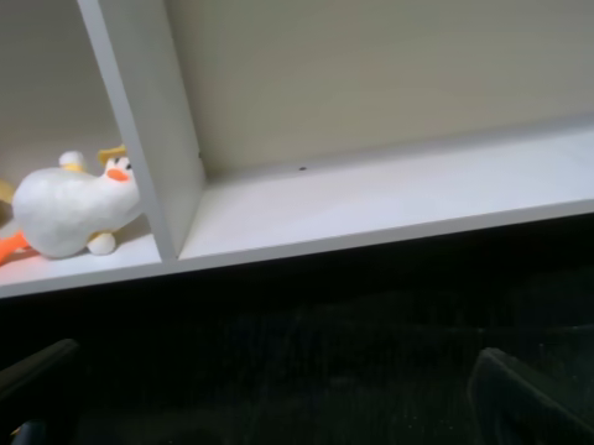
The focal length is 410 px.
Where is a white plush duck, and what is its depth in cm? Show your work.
Pixel: (76, 205)
Opposite edges: (43, 169), (56, 257)
Apparent span = sqrt((56 - 43)^2 + (257 - 169)^2) = 89 px
Actual span: about 7.4 cm
Distance = focal length * actual span / apparent span = 410 * 7.4 / 89 = 34.1 cm
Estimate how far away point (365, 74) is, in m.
0.438
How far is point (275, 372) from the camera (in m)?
0.318
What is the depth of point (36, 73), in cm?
40.7
